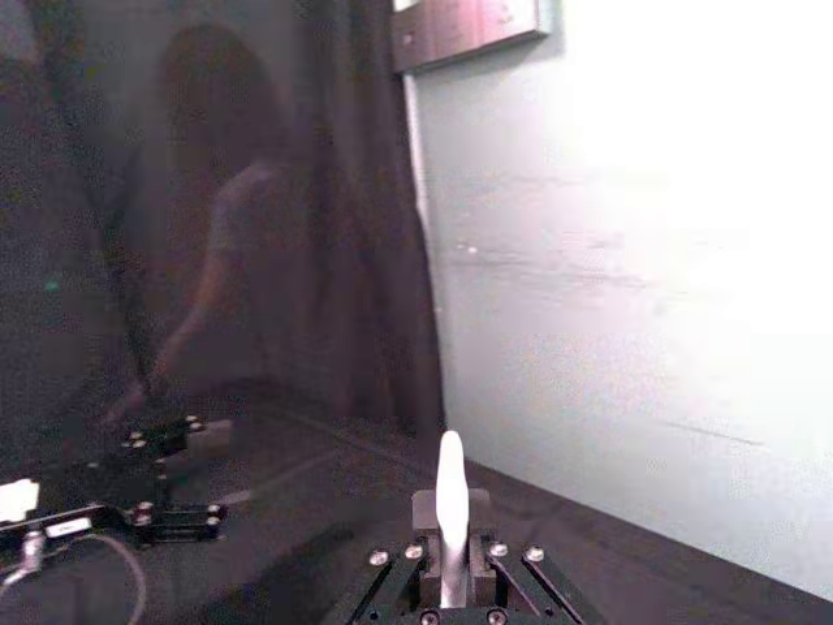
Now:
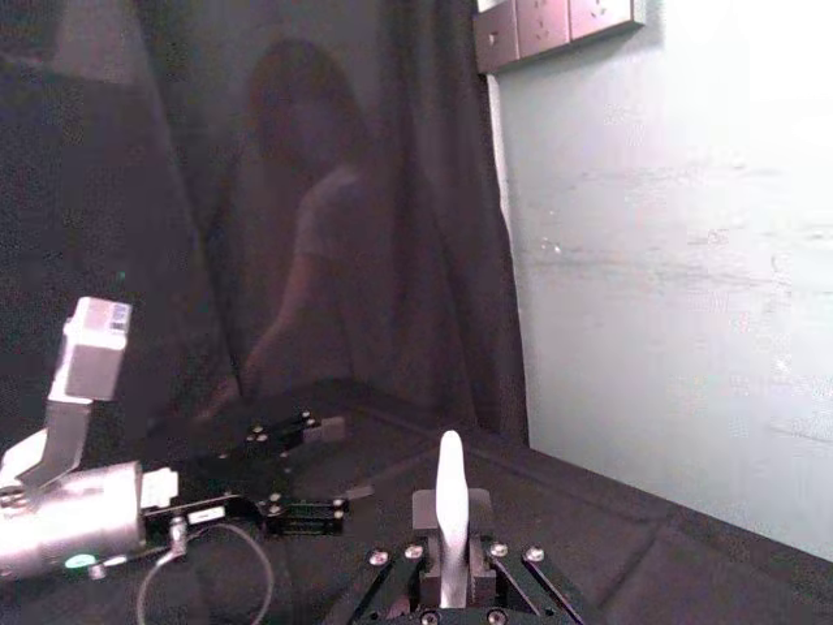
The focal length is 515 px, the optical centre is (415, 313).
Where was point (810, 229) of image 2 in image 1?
[693, 236]
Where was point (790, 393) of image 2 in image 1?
[678, 389]
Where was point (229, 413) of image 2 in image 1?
[134, 415]
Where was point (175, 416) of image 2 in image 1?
[72, 419]
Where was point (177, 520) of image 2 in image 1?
[33, 534]
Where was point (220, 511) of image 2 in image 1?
[85, 522]
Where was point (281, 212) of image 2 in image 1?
[190, 207]
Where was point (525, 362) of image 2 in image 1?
[443, 360]
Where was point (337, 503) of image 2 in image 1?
[213, 509]
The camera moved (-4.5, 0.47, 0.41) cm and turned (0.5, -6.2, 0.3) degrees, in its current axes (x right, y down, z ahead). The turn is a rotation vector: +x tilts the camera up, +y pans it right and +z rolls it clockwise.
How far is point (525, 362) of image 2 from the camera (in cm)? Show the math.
In image 1: (443, 360)
Lens distortion: small
Corrected for the turn = (443, 360) rotated by (-0.5, 6.2, -0.3) degrees = (500, 365)
Parallax in x = 500 - 525 = -25 px
Pixels from centre = 500 - 415 = 85 px
Depth = (focal length * move right - pixels from centre * move ahead) / parallax = (515 * (-4.5) - 85 * 0.41) / (-25) = (-2317.5 - 34.85) / (-25) = -2352.35 / (-25) = 94.1 cm
